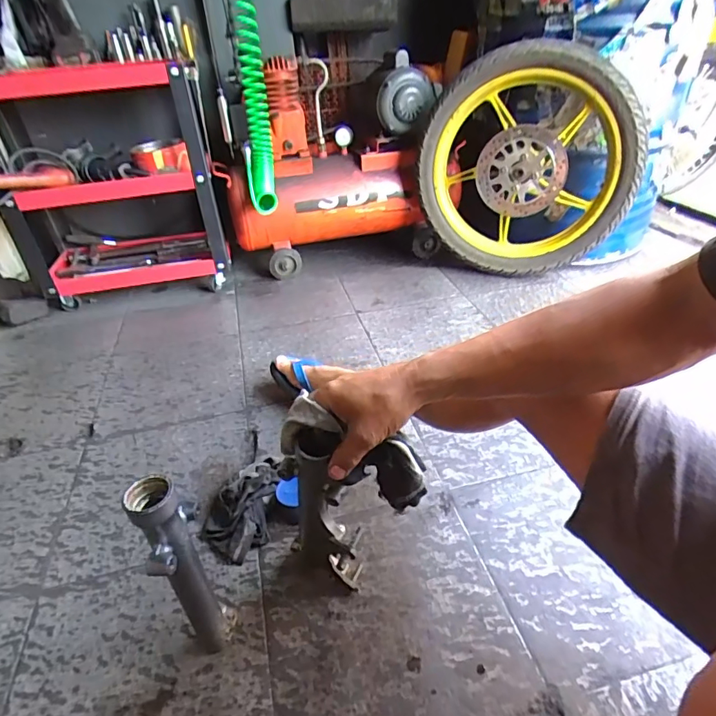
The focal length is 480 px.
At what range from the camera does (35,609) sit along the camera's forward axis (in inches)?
25.07

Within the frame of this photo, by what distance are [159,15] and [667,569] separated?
1.654 m

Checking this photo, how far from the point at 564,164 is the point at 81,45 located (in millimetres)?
1286

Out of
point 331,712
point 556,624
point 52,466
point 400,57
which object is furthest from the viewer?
point 400,57

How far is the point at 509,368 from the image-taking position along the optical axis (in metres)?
0.430

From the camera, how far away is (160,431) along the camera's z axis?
90.2 cm

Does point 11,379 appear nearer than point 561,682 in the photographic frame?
No

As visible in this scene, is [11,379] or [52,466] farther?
[11,379]

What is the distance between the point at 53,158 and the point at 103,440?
79.0cm

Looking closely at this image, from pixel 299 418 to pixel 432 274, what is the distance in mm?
989

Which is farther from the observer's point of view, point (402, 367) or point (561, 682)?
point (561, 682)

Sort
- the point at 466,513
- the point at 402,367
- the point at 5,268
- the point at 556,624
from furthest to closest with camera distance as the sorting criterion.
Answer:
the point at 5,268 → the point at 466,513 → the point at 556,624 → the point at 402,367

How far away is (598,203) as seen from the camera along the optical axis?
1.177 meters

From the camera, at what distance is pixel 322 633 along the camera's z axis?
23.30 inches

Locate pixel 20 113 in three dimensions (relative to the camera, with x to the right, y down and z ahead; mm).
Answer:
(-844, -611, 1206)

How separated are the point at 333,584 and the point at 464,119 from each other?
1111 mm

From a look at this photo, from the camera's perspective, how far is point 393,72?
1206 millimetres

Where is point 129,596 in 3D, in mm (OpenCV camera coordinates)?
(-304, 318, 641)

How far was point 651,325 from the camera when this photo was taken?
1.275 ft

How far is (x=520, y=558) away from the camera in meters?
0.657

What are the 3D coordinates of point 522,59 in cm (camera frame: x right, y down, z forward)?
(37.6, -68.5, 110.3)

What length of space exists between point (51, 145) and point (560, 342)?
4.915 ft

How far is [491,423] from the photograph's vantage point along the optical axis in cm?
61.4
